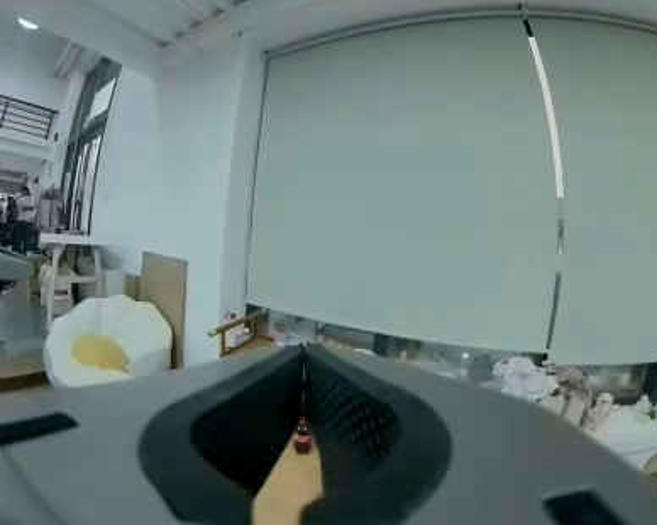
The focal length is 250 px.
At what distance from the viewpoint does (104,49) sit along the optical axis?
3.922 ft

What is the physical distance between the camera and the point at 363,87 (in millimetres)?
1262

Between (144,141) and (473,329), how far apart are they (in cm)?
286.4

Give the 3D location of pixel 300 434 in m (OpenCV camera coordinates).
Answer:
(-0.089, 0.613, 0.840)

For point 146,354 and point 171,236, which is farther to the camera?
point 171,236

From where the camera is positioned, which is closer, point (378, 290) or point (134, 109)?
point (378, 290)

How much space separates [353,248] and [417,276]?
0.362 metres

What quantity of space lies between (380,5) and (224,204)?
1.542 meters

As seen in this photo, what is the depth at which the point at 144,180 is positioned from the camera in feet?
6.044

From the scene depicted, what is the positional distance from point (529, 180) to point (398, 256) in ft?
2.408

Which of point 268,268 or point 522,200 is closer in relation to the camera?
point 522,200

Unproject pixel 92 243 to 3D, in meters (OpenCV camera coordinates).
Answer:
(-1.927, -0.095, 1.614)

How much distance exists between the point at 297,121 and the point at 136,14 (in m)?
1.759

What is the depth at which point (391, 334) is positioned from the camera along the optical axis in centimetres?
132.1

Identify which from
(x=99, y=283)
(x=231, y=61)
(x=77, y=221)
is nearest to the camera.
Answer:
(x=231, y=61)

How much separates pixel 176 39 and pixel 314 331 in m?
2.627

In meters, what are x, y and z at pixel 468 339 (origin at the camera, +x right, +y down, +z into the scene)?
(0.676, 0.385, 1.175)

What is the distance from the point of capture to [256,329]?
1583mm

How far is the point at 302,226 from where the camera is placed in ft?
4.869

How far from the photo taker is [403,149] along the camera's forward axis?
121.8 centimetres

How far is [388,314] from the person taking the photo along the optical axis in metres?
1.321

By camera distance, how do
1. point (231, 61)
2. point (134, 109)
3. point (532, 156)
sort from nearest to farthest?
point (532, 156)
point (231, 61)
point (134, 109)

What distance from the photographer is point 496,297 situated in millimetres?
1113
